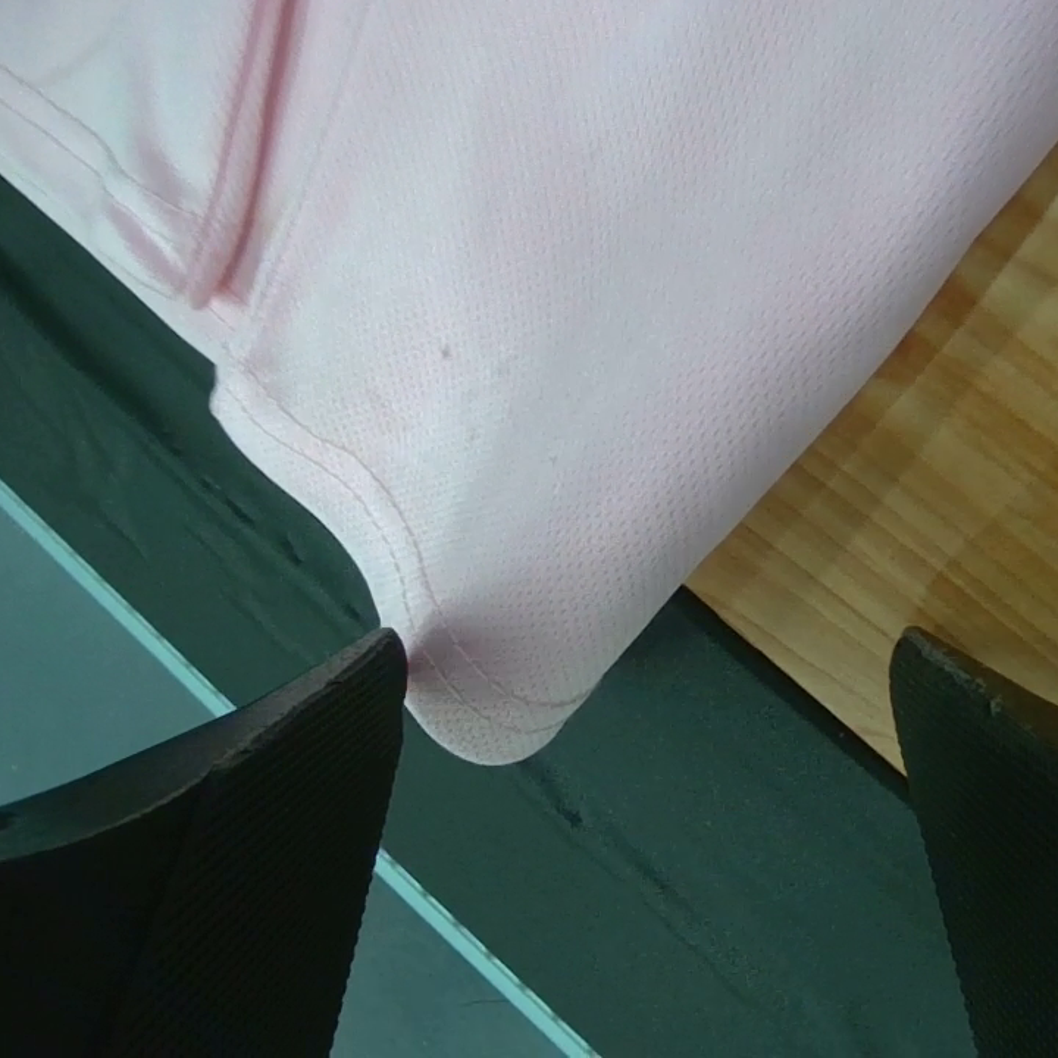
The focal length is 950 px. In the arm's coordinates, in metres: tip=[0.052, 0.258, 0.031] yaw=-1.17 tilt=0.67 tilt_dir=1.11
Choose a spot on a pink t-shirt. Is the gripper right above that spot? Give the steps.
Pink t-shirt: pixel (542, 237)
Going straight down, the gripper lands at: (659, 629)
Error right in the image ≈ -0.027 m
Error up in the image ≈ 0.058 m
Image right, in the arm's axes = (cos(yaw), sin(yaw)) = (cos(-1.17), sin(-1.17)) = (0.390, -0.921)
Image up, in the arm's axes = (-sin(yaw), cos(yaw)) = (0.921, 0.390)
Move = error right · image right + error up · image up = -0.027 · (0.390, -0.921) + 0.058 · (0.921, 0.390) = (0.043, 0.047) m
Target = tip + move = (0.052, 0.258) + (0.043, 0.047) = (0.095, 0.305) m
Distance to move = √(0.043² + 0.047²) = 0.064 m
Lined up (within 0.02 m)? 0.064 ≥ 0.02, so no
